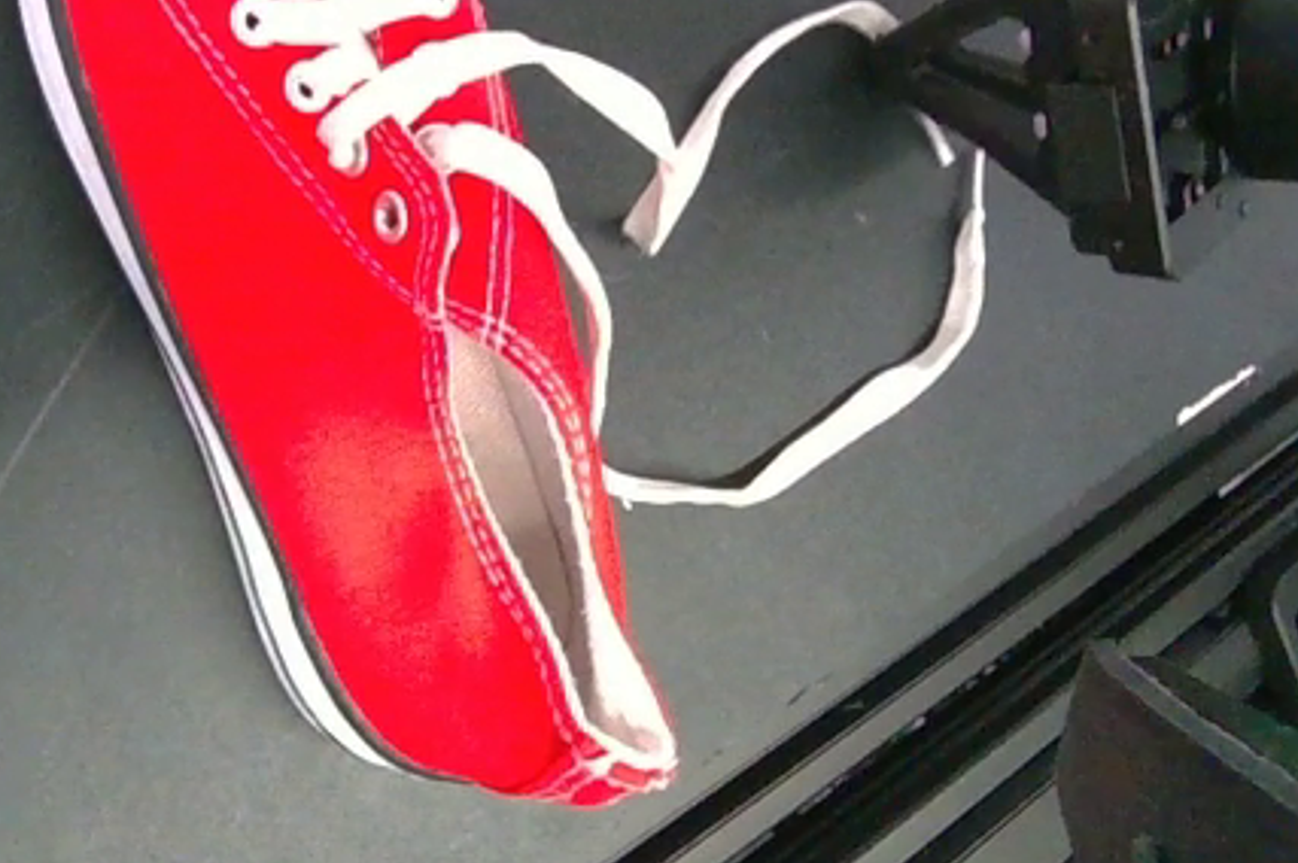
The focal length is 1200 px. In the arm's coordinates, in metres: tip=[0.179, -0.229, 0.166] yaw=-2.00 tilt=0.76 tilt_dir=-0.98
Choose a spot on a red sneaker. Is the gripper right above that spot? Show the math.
Red sneaker: pixel (262, 53)
Where the gripper would land: (171, 595)
Gap right in the picture ≈ 0.005 m
Gap up in the picture ≈ 0.101 m
Picture right, in the arm's axes = (cos(yaw), sin(yaw)) = (cos(-2.00), sin(-2.00)) = (-0.416, -0.909)
Picture up, in the arm's axes = (-sin(yaw), cos(yaw)) = (0.909, -0.416)
Move = gap right × picture right + gap up × picture up = 0.005 × (-0.416, -0.909) + 0.101 × (0.909, -0.416) = (0.090, -0.047) m
Goal = tip + move = (0.179, -0.229) + (0.090, -0.047) = (0.269, -0.276) m
Length of the move = √(0.090² + (-0.047)²) = 0.102 m
Lined up (within 0.02 m)? 0.102 ≥ 0.02, so no
